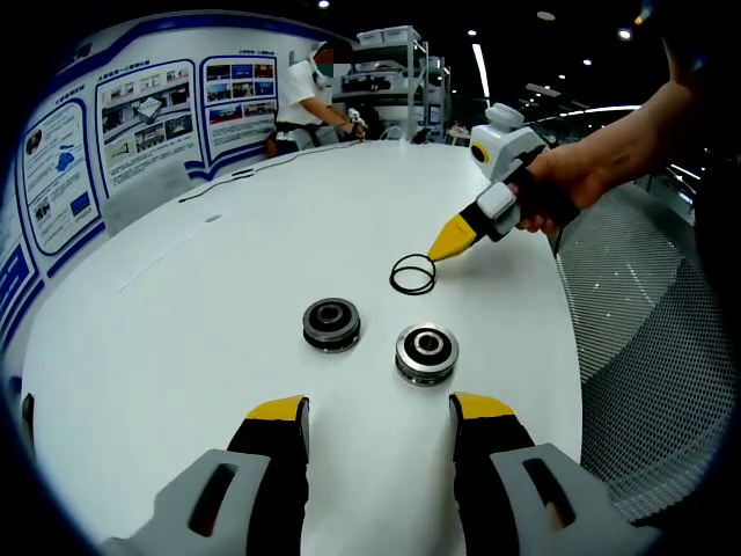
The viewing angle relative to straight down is 53°.
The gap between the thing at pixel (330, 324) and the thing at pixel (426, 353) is 3 centimetres.
